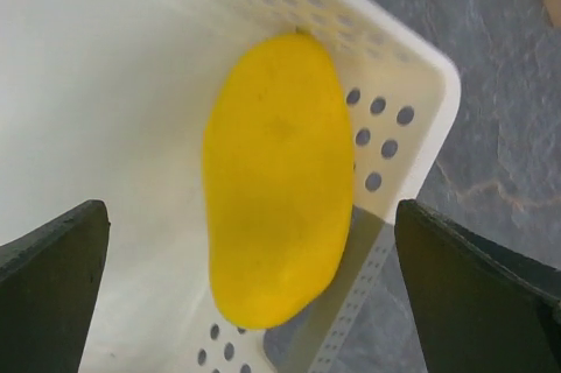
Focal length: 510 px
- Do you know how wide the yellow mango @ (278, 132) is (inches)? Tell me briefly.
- The yellow mango @ (278, 132) measures 2.3 inches across.
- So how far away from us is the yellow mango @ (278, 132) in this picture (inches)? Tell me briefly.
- In camera coordinates, the yellow mango @ (278, 132) has a depth of 7.2 inches.
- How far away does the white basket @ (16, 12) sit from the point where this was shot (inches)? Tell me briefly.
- The distance between the lens and the white basket @ (16, 12) is 7.3 inches.
